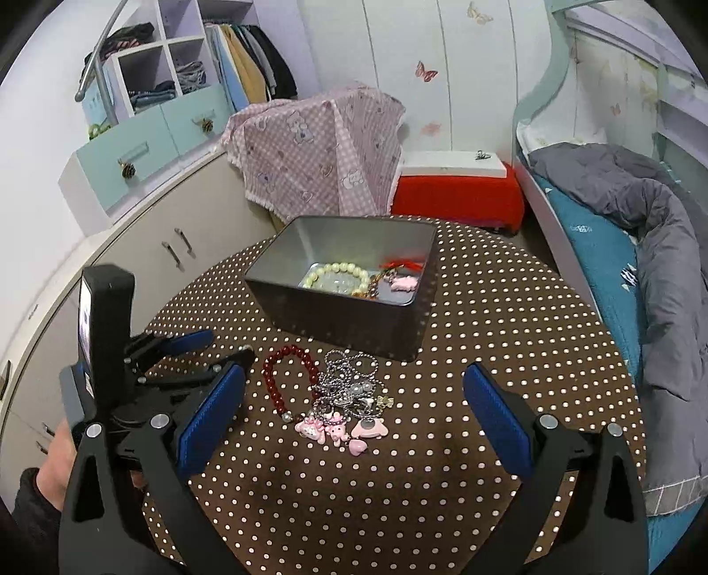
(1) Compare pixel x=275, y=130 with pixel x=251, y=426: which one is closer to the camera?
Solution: Pixel x=251, y=426.
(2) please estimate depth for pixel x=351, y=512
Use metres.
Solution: ~0.132 m.
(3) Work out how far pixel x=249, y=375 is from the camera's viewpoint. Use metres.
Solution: ~0.223 m.
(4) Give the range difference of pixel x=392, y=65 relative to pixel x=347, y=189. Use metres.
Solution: ~0.216 m.
